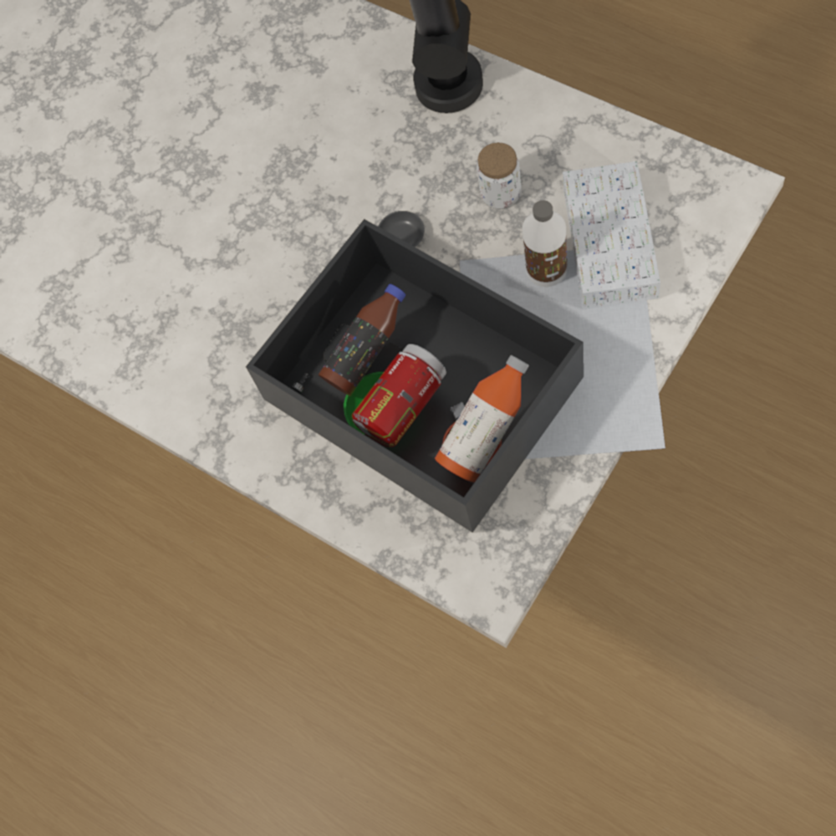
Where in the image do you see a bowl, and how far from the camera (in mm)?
[404,226], 2138 mm

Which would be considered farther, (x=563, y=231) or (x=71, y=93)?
(x=71, y=93)

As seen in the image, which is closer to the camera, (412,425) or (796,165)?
(412,425)

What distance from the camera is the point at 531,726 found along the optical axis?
270.2cm

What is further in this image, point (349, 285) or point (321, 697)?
point (321, 697)

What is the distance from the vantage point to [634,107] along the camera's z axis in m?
3.276

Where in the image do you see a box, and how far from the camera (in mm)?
(610, 235), 2027 mm

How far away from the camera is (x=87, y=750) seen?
279.6 cm

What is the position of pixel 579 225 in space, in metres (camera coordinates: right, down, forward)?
(0.253, -0.302, 2.041)

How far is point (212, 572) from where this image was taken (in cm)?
292.2

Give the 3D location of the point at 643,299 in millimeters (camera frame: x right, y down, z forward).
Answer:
(351, -184, 2031)

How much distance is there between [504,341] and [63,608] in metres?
1.406

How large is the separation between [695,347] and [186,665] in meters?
1.351

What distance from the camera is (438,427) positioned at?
198.9 centimetres

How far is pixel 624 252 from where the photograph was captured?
6.603 feet

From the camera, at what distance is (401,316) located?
6.800 ft

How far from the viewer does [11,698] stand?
112.70 inches

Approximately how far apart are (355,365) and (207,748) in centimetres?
118.2

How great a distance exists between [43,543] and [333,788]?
89.0 cm
